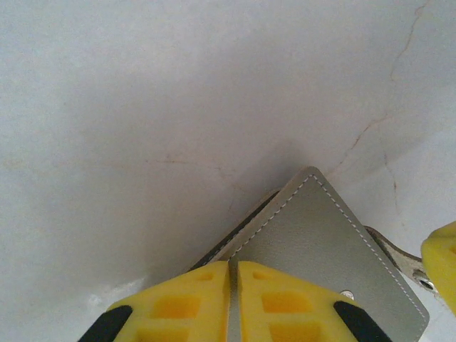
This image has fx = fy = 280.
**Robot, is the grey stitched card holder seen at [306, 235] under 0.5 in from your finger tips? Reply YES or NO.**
NO

